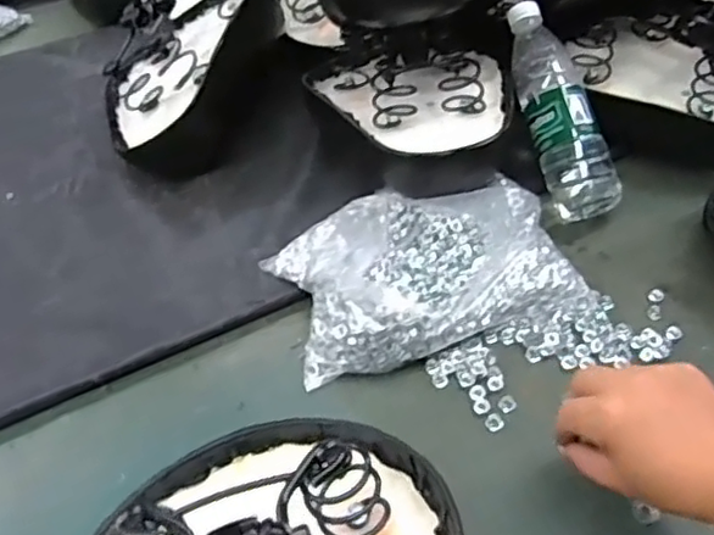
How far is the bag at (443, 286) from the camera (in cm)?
63.8
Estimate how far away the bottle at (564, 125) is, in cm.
72.3
